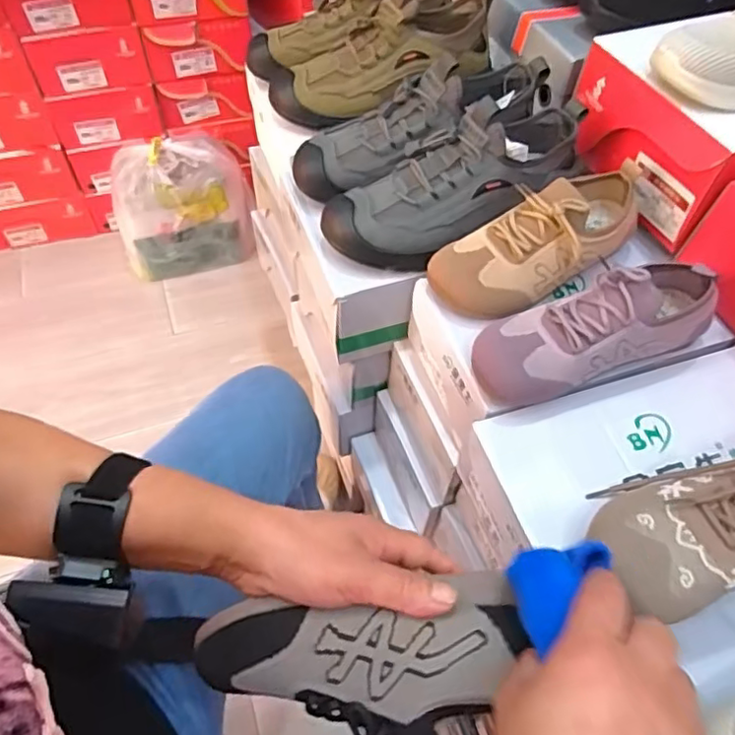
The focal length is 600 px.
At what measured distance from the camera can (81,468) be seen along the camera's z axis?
13.20 inches

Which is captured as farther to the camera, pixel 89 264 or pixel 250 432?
pixel 89 264

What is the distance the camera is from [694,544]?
1.291 feet

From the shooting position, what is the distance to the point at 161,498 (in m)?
0.334

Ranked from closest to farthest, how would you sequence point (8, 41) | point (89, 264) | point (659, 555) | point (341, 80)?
point (659, 555) < point (341, 80) < point (8, 41) < point (89, 264)

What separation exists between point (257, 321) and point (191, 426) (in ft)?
2.258

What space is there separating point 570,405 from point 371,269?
0.225m

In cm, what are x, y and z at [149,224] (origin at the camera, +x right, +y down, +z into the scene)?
(-45.3, -29.8, 123.1)

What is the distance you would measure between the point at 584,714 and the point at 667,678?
0.179 ft

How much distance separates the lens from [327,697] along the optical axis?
0.337 metres

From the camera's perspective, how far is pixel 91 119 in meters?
1.196

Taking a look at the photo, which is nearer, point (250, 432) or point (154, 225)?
point (250, 432)

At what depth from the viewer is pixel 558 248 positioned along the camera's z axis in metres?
0.542

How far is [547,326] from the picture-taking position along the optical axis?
497 millimetres

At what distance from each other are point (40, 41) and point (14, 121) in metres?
0.174

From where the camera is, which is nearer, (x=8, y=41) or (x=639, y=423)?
(x=639, y=423)

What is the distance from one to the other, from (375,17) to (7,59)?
0.806 meters

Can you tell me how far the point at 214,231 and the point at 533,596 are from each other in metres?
1.126

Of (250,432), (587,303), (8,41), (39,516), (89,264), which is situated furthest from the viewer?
(89,264)

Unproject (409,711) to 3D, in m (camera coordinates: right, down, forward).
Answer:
(0.022, 0.184, 0.327)

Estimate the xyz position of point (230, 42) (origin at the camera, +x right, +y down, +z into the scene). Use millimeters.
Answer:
(-269, -635, 1150)

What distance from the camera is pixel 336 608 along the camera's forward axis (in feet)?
1.095

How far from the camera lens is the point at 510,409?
51.3cm
